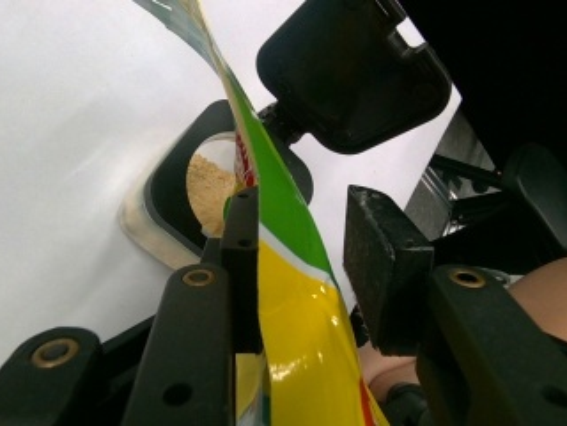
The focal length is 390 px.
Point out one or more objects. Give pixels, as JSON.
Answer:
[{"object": "clear plastic container", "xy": [162, 224]}]

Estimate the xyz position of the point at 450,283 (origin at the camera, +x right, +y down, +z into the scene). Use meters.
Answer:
(0.032, 0.013, 0.074)

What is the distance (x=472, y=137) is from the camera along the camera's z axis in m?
1.48

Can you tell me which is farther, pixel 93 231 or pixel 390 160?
pixel 390 160

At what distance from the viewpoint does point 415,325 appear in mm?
84

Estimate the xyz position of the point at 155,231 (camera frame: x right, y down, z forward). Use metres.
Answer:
(-0.065, 0.009, 0.192)

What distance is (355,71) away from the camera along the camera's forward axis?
169mm

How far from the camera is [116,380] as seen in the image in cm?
6.5

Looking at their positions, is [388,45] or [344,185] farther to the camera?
[344,185]

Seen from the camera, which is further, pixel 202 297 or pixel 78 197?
pixel 78 197

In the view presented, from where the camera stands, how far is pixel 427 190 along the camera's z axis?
1.39 m

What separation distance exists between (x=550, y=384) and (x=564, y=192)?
43.5 centimetres

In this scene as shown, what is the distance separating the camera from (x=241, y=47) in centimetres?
29.9

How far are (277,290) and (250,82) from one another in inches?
9.84

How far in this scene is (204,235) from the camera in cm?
17.5

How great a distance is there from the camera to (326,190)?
325mm

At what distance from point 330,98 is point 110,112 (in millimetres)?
141
